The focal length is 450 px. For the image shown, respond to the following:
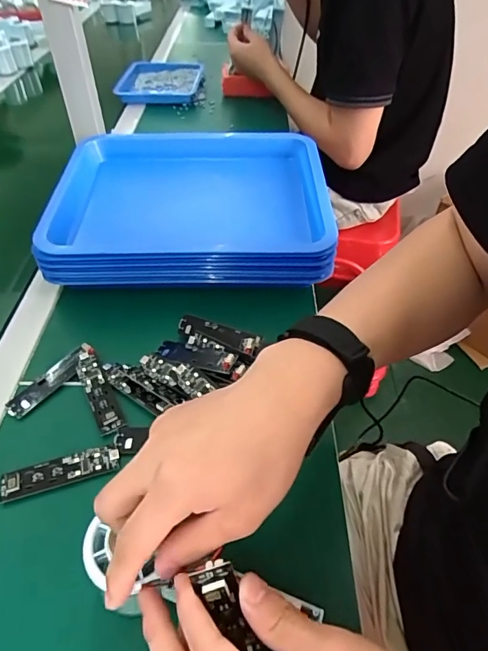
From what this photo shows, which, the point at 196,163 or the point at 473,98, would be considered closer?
the point at 196,163

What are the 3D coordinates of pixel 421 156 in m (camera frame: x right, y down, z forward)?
(0.376, -0.358, 0.935)

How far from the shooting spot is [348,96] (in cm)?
72.3

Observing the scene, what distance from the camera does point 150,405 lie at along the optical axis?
418 mm

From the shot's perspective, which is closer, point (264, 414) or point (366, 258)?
point (264, 414)

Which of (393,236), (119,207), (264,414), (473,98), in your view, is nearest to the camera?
(264,414)

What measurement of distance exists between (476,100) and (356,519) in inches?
56.31

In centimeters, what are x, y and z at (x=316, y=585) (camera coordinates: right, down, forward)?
(5.8, 20.7, 37.4)

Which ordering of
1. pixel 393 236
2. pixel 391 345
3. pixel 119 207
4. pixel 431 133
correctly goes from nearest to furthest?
pixel 391 345 < pixel 119 207 < pixel 431 133 < pixel 393 236

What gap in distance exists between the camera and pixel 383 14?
70.0 centimetres

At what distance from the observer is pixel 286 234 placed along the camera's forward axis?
0.645 metres

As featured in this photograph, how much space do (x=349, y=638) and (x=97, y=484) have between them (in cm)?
22.1

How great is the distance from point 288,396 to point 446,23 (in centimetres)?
85.7

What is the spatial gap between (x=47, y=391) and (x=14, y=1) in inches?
58.71

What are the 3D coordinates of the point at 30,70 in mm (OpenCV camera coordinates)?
(-526, -630, 1084)

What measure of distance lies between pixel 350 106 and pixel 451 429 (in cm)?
53.4

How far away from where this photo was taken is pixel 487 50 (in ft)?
4.143

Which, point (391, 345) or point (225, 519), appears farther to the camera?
point (391, 345)

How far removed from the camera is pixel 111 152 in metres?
0.626

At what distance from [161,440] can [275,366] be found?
8.4cm

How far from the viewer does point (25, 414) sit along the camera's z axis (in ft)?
1.362

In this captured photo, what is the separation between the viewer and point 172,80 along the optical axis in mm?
1015

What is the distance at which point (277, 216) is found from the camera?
647mm
